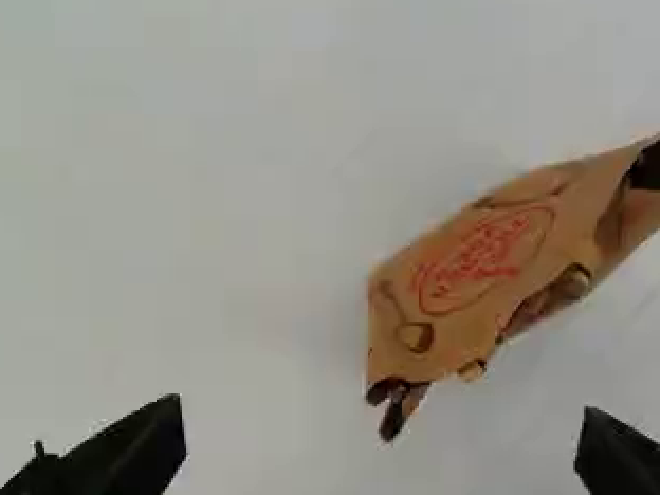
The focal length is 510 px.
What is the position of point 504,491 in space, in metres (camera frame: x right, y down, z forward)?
(0.275, 0.386, 0.745)

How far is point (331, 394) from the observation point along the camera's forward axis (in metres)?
0.810

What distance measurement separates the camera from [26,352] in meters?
0.929

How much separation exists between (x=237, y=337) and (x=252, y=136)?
12.79 inches

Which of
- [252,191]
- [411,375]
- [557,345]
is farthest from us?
[252,191]

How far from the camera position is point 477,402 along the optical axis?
75.7cm

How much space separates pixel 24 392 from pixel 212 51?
2.214ft

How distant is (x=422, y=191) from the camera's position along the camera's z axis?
784mm

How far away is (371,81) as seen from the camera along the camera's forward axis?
0.806 metres

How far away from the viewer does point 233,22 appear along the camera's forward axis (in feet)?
2.806

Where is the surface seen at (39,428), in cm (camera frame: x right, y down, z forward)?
(-51.9, 32.5, 92.4)

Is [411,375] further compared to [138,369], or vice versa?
[138,369]

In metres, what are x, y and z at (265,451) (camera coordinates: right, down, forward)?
(-0.109, 0.343, 0.834)

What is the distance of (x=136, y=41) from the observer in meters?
0.890

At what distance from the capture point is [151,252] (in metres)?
0.880

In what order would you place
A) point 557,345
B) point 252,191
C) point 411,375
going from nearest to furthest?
1. point 411,375
2. point 557,345
3. point 252,191

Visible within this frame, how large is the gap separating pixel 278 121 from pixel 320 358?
15.05 inches

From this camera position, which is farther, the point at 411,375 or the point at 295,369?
the point at 295,369

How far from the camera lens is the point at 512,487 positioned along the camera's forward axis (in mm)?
742

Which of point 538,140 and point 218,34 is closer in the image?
point 538,140

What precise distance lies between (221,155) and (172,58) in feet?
0.568

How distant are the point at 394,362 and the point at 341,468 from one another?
1.378ft

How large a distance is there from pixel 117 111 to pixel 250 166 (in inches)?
9.62
